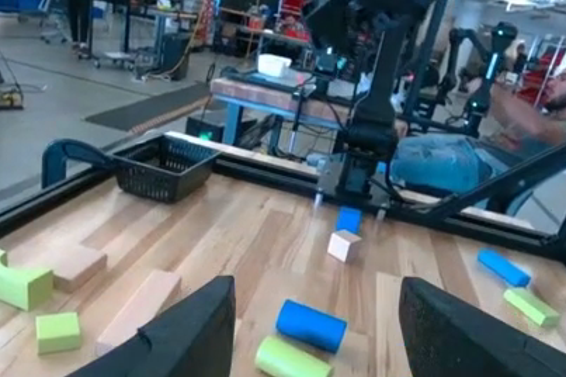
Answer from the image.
If the picture were rotated 270 degrees clockwise, would the green block at [17, 286] appear below or above the light green cylinder at [301, 370]? Below.
If you push the green block at [17, 286] sideways from its left side, as seen from the camera, does it move toward the gripper or away from the gripper? Toward the gripper.
